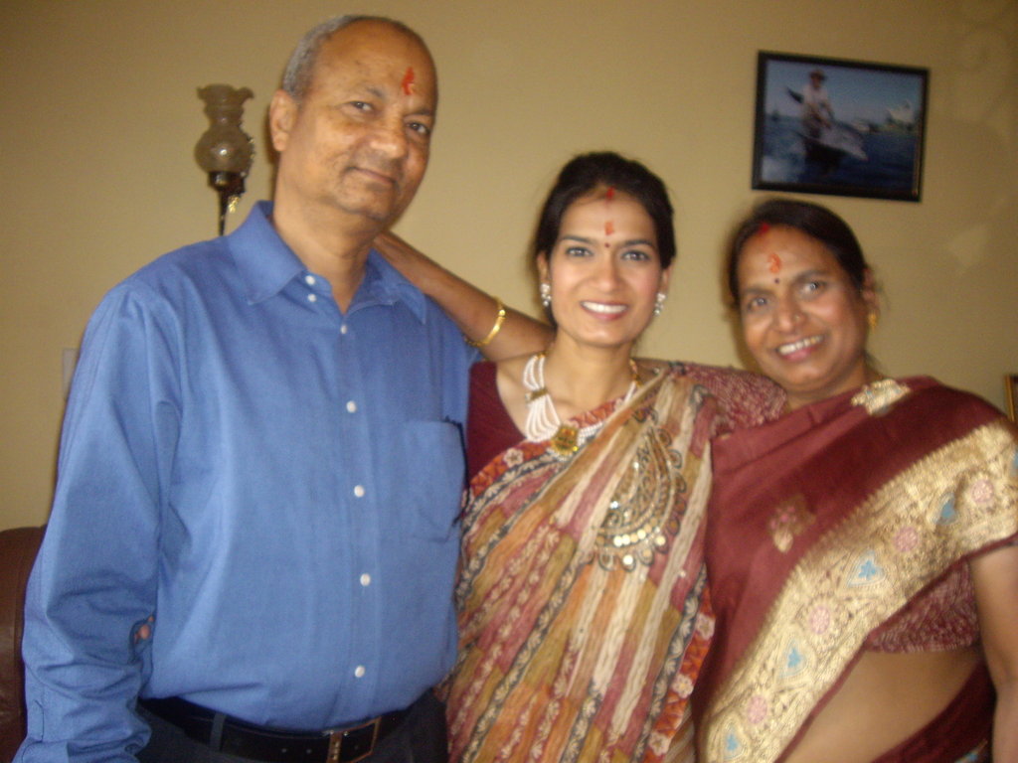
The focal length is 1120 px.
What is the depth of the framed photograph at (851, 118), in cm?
233.0
